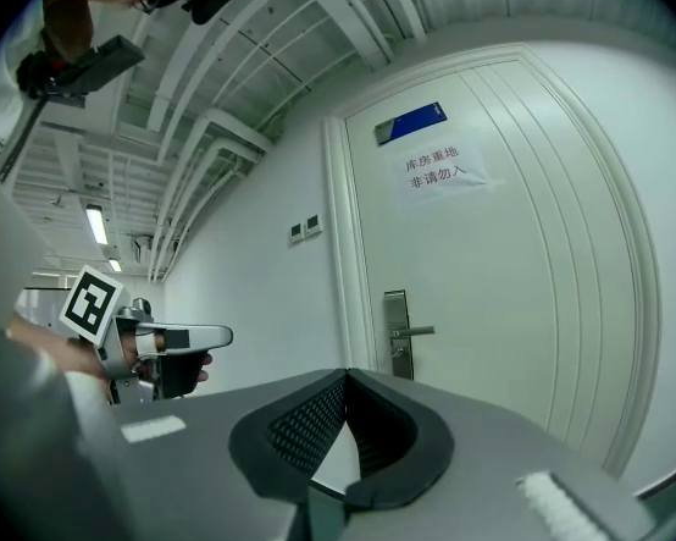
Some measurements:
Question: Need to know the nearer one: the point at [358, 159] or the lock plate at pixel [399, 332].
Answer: lock plate at pixel [399, 332]

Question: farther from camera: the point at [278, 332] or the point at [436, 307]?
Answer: point at [278, 332]

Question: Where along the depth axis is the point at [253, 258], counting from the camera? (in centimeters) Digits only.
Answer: 109.4

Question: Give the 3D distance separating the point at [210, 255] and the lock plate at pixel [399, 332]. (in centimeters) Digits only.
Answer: 179.7

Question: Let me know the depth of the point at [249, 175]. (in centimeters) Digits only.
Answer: 127.6

